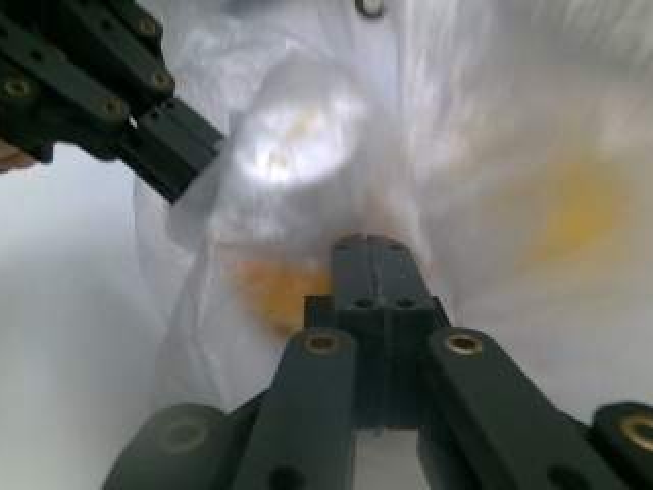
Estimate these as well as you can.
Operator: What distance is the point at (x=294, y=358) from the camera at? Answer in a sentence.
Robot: The depth is 6.8 cm.
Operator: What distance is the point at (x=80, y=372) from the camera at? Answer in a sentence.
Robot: The depth is 26.3 cm.
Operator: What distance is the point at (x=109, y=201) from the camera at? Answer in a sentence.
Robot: The depth is 35.6 cm.
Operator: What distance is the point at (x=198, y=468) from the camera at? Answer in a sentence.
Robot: The depth is 4.9 cm.
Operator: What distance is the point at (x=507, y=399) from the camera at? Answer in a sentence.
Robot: The depth is 5.7 cm.
